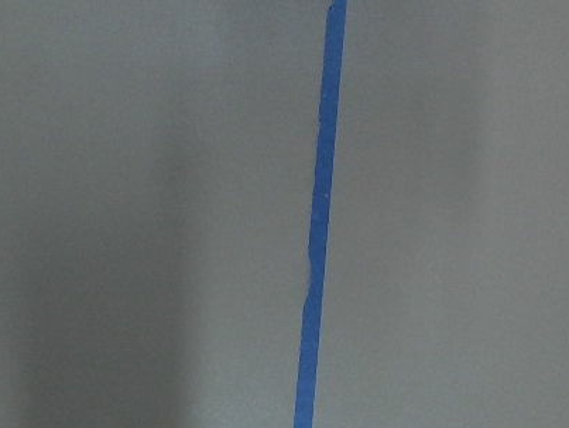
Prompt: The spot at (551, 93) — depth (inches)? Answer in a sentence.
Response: Along the camera's viewing axis, the spot at (551, 93) is 13.9 inches out.

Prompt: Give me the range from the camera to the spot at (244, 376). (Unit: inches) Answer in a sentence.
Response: The picture puts the spot at (244, 376) at a depth of 13.7 inches.

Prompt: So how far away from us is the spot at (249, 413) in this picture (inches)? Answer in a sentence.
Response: Along the camera's viewing axis, the spot at (249, 413) is 13.7 inches out.

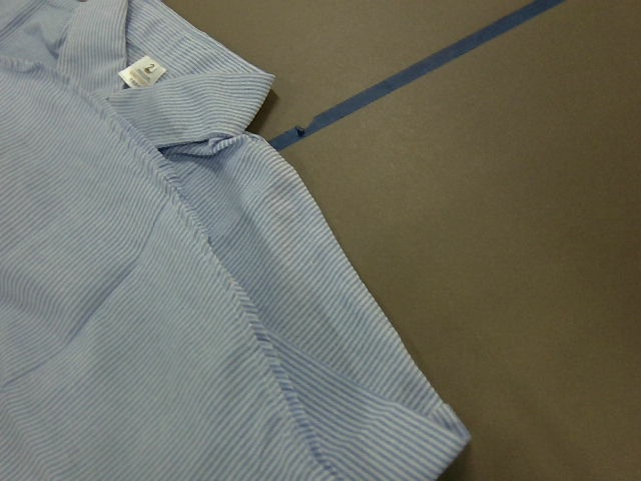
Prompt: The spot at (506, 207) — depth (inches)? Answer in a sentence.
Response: Along the camera's viewing axis, the spot at (506, 207) is 8.6 inches out.

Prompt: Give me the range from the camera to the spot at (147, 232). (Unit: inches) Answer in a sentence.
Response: The picture puts the spot at (147, 232) at a depth of 9.8 inches.

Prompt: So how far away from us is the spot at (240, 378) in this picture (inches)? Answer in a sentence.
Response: Along the camera's viewing axis, the spot at (240, 378) is 8.0 inches out.

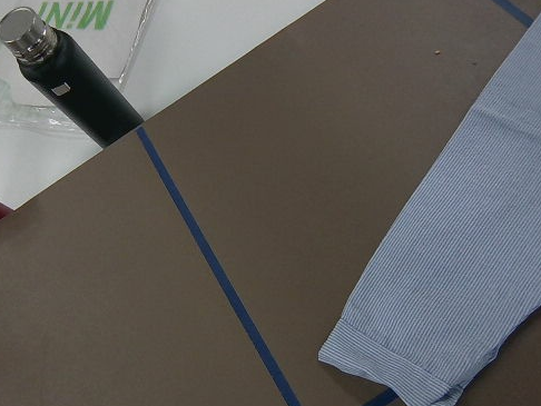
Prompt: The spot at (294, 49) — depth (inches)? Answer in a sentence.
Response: Along the camera's viewing axis, the spot at (294, 49) is 23.5 inches out.

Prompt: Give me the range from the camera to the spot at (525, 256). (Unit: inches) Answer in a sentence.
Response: The picture puts the spot at (525, 256) at a depth of 17.2 inches.

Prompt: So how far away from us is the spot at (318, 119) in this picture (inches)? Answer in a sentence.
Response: Along the camera's viewing axis, the spot at (318, 119) is 21.6 inches out.

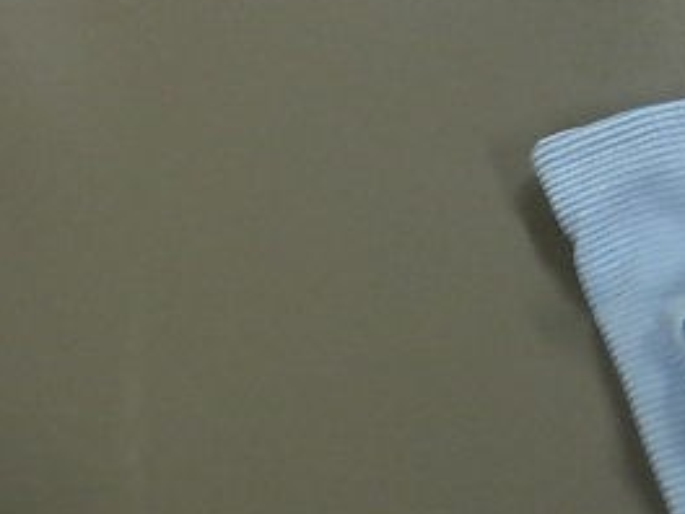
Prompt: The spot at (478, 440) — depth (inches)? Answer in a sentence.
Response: Along the camera's viewing axis, the spot at (478, 440) is 13.3 inches out.

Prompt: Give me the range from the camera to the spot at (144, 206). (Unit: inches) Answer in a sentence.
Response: The picture puts the spot at (144, 206) at a depth of 14.5 inches.

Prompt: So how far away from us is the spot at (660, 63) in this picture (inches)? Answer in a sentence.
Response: Along the camera's viewing axis, the spot at (660, 63) is 14.9 inches out.

